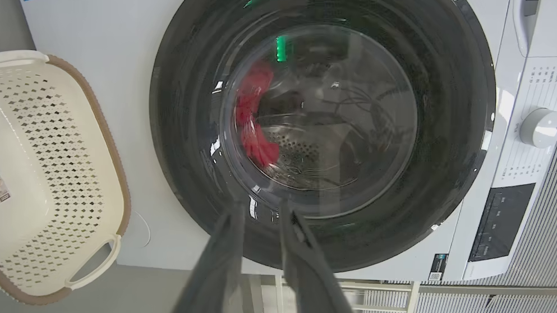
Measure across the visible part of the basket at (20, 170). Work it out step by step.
Actual size ≈ 26.6 cm
Endpoints: (20, 50), (20, 301)
Size in pixels = 301 − 50 = 251 px
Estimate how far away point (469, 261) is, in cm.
43.8
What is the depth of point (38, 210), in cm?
42.7
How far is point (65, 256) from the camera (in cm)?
38.4
